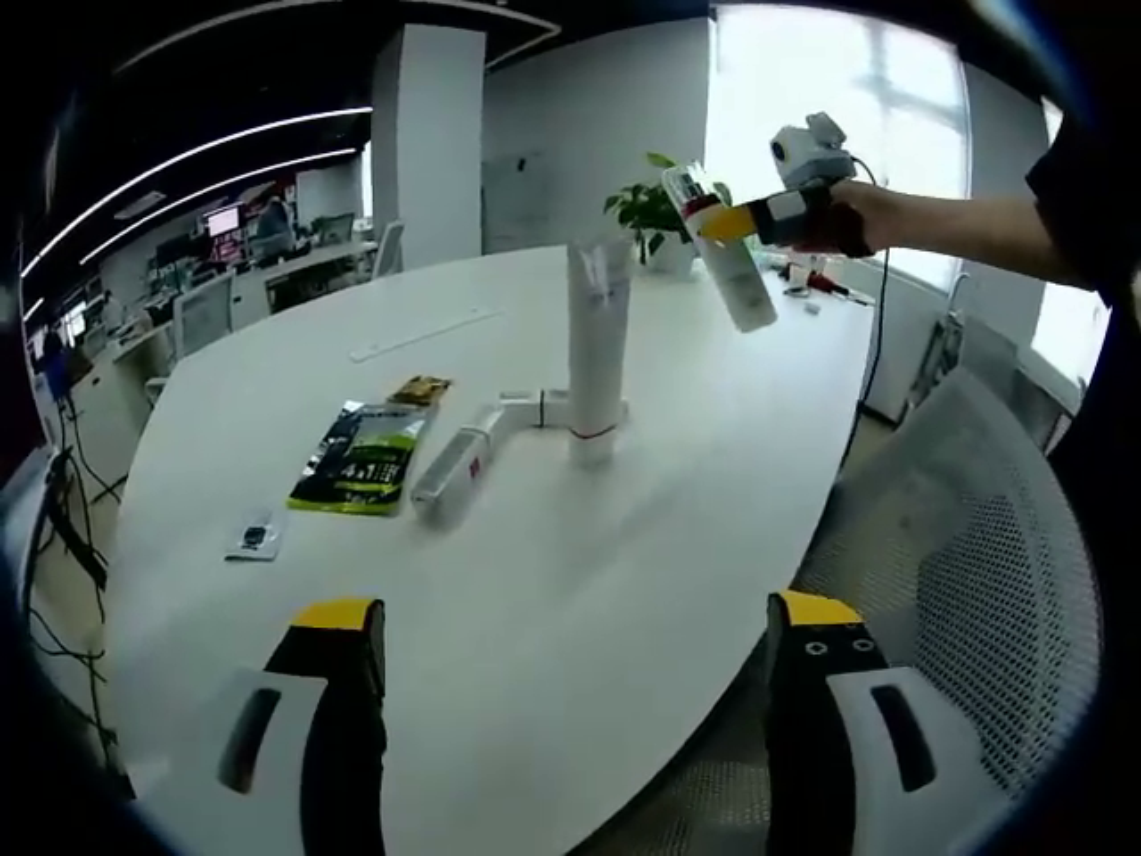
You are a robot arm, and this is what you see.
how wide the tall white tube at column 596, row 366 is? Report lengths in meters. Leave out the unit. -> 0.040
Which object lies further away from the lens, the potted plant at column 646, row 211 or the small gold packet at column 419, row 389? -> potted plant
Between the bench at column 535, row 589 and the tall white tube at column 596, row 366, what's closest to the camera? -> bench
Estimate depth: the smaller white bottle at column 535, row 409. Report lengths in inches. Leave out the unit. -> 13.8
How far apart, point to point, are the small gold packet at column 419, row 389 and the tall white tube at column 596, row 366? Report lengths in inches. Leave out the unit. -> 9.7
